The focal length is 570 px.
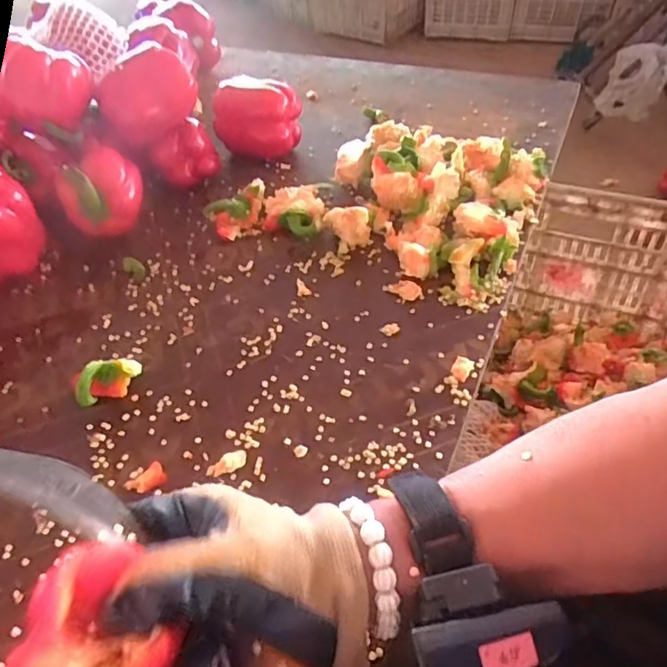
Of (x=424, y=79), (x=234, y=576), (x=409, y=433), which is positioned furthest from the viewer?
(x=424, y=79)

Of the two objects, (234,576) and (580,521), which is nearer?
(234,576)

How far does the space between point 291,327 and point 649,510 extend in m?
0.295

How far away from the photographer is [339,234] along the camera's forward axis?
53.3cm

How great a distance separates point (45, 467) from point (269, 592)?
0.122 meters

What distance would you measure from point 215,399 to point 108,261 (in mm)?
214

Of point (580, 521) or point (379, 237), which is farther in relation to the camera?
point (379, 237)

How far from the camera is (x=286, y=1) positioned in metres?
1.846

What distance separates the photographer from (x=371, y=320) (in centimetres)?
47.5

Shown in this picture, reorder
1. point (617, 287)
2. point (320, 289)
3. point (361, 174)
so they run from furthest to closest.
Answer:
point (617, 287) > point (361, 174) > point (320, 289)

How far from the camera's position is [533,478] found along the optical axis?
26.8 centimetres

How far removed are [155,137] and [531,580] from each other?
0.510 m

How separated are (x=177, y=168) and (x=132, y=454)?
0.322 meters

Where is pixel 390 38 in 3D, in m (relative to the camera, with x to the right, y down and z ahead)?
(0.188, -0.969, 1.874)

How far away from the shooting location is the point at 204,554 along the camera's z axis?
23.7cm

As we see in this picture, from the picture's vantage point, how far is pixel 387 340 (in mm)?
460

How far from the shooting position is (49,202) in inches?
22.36

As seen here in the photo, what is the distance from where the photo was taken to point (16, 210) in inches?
19.36

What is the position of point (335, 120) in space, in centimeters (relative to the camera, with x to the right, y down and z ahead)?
(0.2, -26.3, 70.2)

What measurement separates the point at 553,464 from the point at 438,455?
0.410 ft

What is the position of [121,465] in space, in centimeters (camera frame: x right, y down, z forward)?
(-14.7, 9.2, 39.7)

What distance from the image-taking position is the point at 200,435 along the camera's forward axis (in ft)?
1.342

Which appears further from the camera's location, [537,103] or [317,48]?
[317,48]
